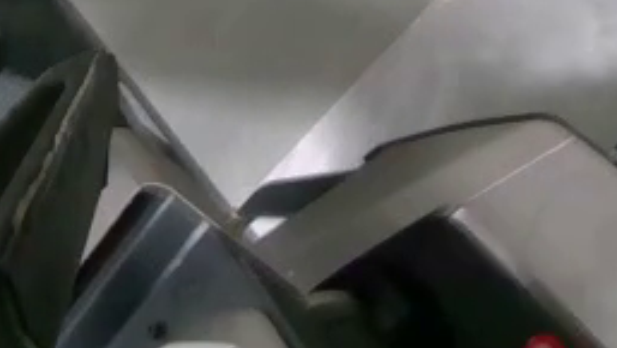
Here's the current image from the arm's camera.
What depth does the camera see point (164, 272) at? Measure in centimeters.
The camera is 53.9 centimeters from point (164, 272).
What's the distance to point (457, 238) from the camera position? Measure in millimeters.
Close to 727 millimeters.
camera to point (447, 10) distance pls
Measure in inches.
36.9 inches, roughly.
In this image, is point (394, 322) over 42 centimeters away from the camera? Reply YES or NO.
YES
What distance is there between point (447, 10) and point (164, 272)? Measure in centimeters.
Estimated: 54.7 centimeters.
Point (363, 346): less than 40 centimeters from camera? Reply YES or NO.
NO
